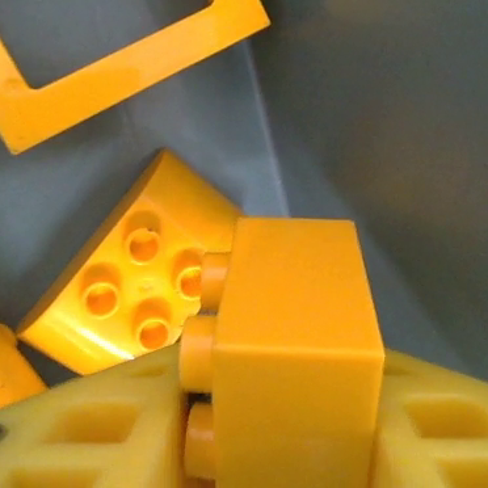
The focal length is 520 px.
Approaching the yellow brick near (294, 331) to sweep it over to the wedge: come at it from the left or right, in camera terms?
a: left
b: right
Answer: b
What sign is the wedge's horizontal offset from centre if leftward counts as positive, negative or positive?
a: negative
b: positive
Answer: b
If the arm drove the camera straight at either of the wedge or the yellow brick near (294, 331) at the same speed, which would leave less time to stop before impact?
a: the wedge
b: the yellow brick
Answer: b
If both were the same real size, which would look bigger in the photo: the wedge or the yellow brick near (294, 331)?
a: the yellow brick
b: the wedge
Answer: a
